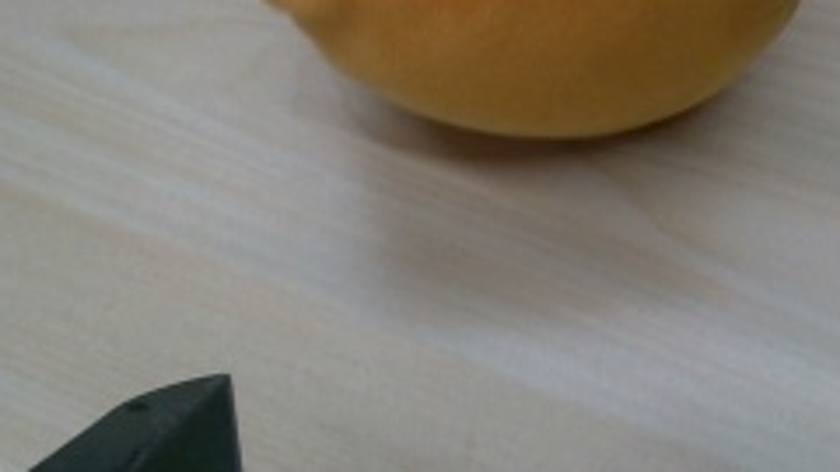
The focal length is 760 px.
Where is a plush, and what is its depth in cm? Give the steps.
Position in the image: (533, 33)
Edge pixels: (306, 33), (778, 33)
Size in pixels = 778 - 306 = 472 px
Physical size ≈ 10.5 cm
Depth = focal length × physical size / size in pixels = 760 × 10.5 / 472 = 16.9 cm
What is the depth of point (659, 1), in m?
0.153
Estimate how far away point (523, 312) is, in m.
0.188
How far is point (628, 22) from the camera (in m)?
0.156
